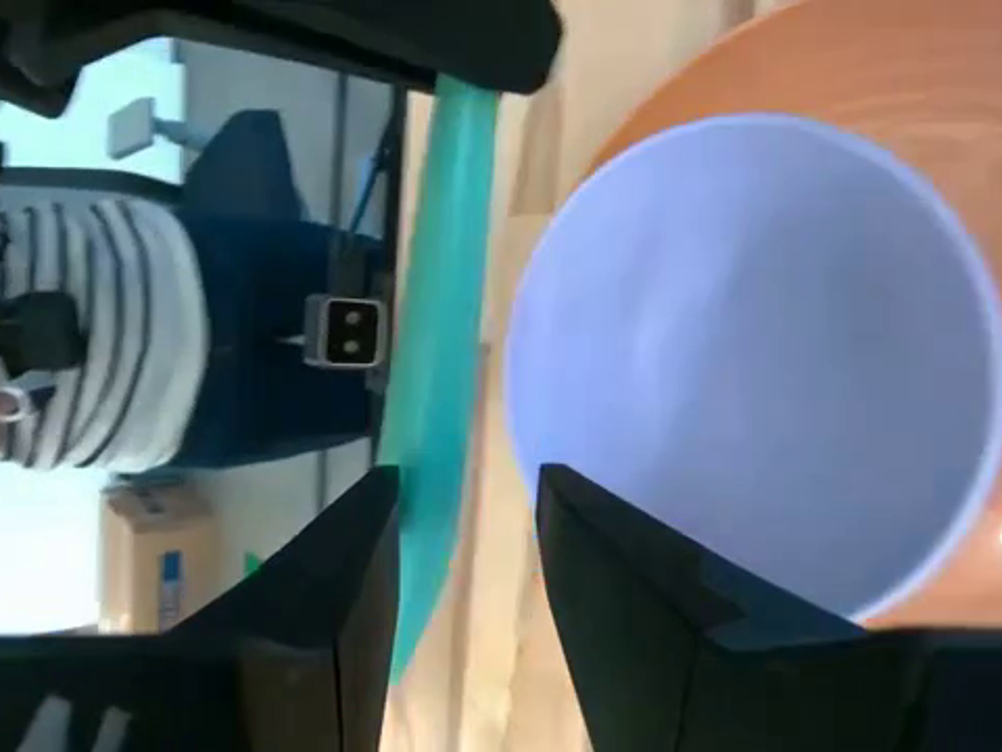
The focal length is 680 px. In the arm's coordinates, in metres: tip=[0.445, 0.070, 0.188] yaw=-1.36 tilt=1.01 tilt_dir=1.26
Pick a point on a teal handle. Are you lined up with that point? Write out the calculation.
Teal handle: pixel (433, 372)
Spot straight below the gripper: (472, 494)
Error right in the image: about -0.002 m
Error up in the image: about 0.020 m
Image right, in the arm's axes = (cos(yaw), sin(yaw)) = (cos(-1.36), sin(-1.36)) = (0.209, -0.978)
Image up, in the arm's axes = (-sin(yaw), cos(yaw)) = (0.978, 0.209)
Move = error right * image right + error up * image up = -0.002 * (0.209, -0.978) + 0.020 * (0.978, 0.209) = (0.019, 0.006) m
Target = tip + move = (0.445, 0.070) + (0.019, 0.006) = (0.464, 0.076) m
Distance to move = sqrt(0.019^2 + 0.006^2) = 0.01992 m
Lined up (within 0.02 m)? 0.01992 < 0.02, so yes
